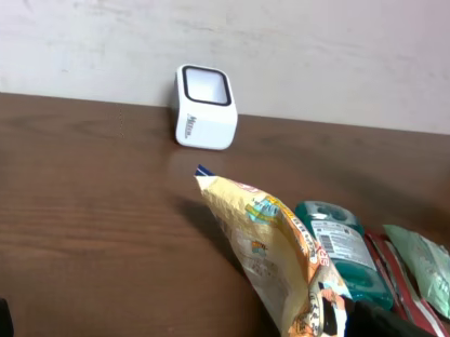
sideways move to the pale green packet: 26 cm to the right.
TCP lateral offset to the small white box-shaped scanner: 4 cm to the right.
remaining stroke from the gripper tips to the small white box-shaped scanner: 43 cm.
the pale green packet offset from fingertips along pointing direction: 19 cm.
